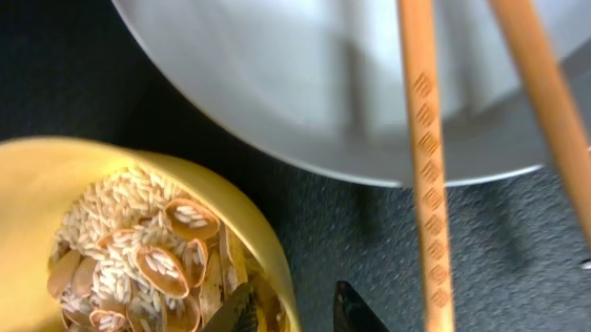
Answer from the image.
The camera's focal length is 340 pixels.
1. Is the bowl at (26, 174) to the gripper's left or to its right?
left
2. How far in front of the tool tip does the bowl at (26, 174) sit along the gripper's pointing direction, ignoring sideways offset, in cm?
1.8 cm
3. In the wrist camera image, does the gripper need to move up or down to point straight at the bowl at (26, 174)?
up
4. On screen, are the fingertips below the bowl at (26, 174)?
yes
